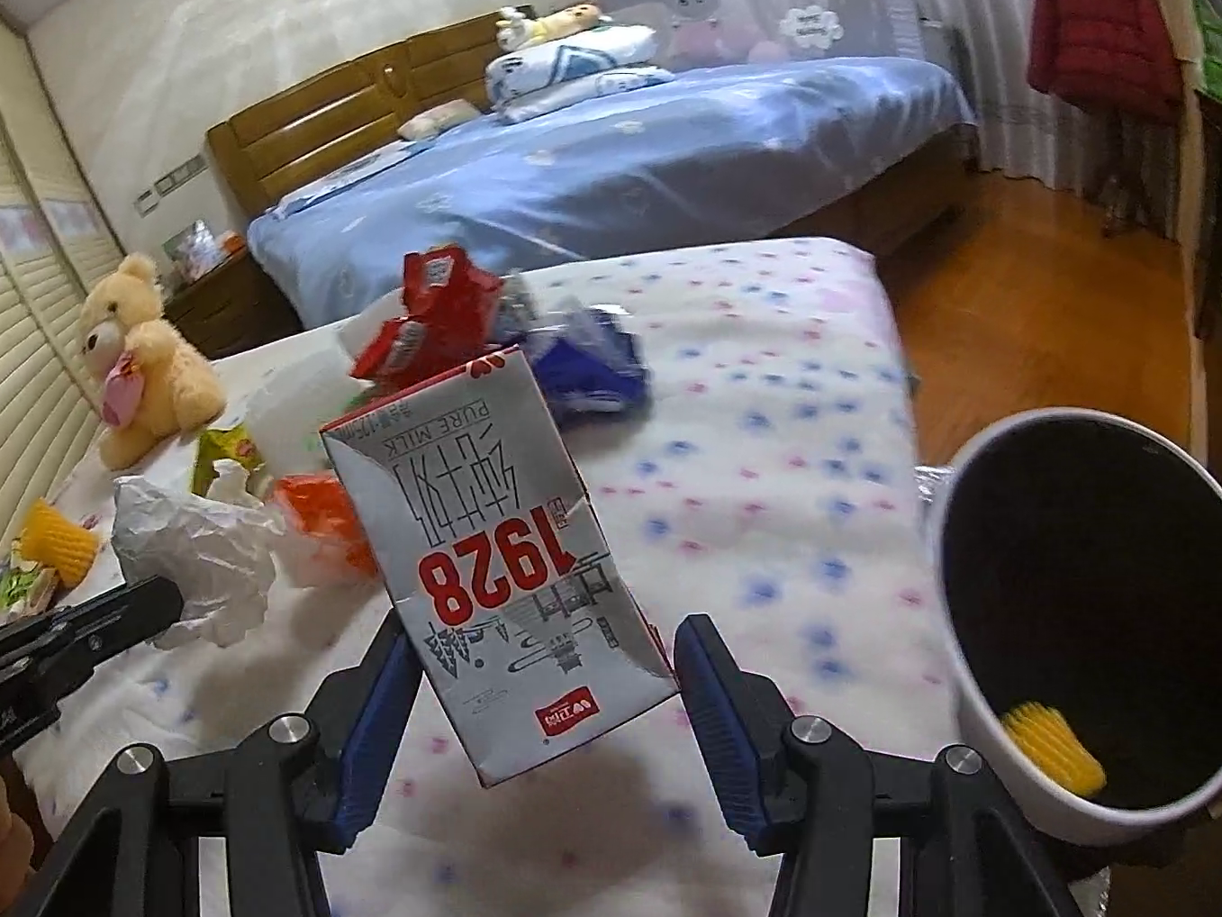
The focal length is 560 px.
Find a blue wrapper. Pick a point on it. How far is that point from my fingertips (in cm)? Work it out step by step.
Where the fingertips would meet: at (545, 635), depth ≈ 12.9 cm
Blue wrapper: at (585, 362), depth ≈ 22.7 cm
Ahead = object depth − fingertip depth = 22.7 − 12.9 = 9.8 cm
Right of the fingertips ≈ 1.7 cm
Down from the fingertips ≈ -8.6 cm
Distance = √(ahead² + right² + down²) = √(9.8² + 1.7² + (-8.6)²) = 13.1 cm
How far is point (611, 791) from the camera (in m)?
0.13
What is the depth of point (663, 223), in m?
0.64
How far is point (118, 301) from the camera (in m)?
0.42
